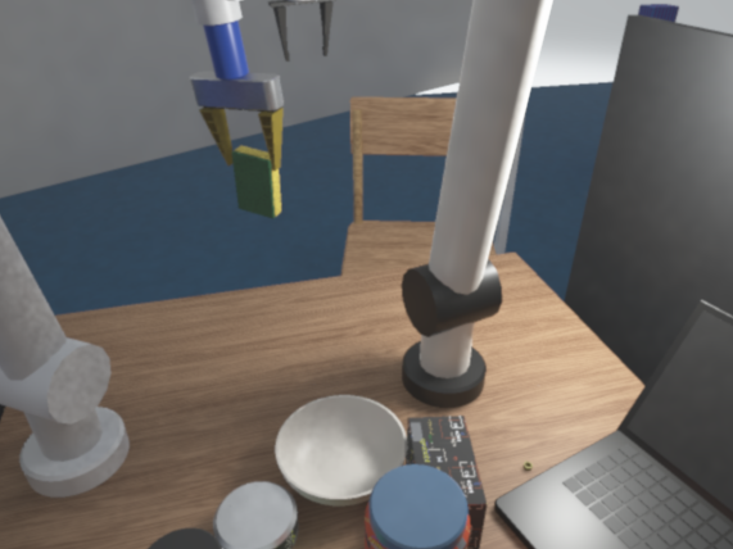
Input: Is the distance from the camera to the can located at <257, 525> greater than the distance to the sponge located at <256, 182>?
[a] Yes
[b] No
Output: b
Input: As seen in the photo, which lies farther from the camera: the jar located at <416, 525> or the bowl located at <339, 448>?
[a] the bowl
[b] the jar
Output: a
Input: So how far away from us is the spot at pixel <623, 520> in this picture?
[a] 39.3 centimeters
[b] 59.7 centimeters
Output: b
